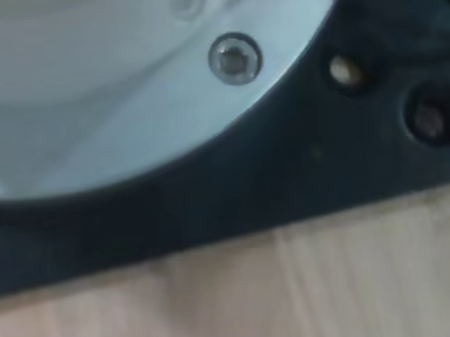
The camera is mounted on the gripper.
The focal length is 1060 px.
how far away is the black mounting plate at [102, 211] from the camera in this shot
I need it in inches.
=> 6.4 inches
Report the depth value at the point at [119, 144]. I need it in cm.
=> 15.9 centimeters
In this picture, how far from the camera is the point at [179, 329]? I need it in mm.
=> 181 millimeters
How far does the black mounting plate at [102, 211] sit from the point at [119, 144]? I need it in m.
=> 0.012 meters
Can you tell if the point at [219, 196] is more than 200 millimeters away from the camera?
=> no
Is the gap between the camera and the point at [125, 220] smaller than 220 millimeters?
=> yes
